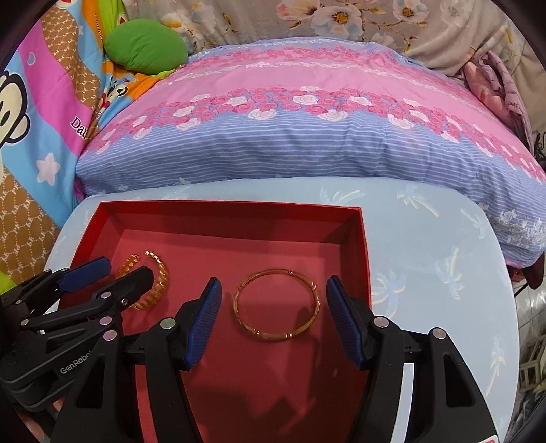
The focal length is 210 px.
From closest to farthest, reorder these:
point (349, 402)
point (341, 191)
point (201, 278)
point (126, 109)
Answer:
point (349, 402), point (201, 278), point (341, 191), point (126, 109)

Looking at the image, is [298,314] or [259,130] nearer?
[298,314]

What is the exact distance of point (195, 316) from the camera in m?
0.079

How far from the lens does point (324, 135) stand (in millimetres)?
221

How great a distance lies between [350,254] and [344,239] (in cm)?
2.2

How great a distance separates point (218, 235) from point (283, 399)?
14.3 centimetres

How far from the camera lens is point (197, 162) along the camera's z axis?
0.834ft

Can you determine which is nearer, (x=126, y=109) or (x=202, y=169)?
(x=202, y=169)

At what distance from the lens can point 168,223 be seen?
0.178 meters

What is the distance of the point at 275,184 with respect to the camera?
0.720 ft

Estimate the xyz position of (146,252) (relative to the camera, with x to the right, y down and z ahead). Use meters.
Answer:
(-0.124, 0.023, 0.179)

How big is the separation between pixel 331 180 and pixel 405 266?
0.116 metres

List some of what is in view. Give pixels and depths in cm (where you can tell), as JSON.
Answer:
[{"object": "red tray", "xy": [221, 204], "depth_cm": 15.0}, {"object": "monkey-print blanket", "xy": [34, 119]}, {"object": "thin round gold bangle", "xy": [273, 335]}, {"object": "braided gold bangle", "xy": [160, 279]}, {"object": "green cushion", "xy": [146, 46]}]

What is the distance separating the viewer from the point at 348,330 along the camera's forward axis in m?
0.077

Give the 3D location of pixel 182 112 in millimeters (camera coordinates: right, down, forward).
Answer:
(-149, -190, 284)

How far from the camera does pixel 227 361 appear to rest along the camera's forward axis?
127mm

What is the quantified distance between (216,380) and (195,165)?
0.804 feet

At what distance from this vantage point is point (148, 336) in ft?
0.200
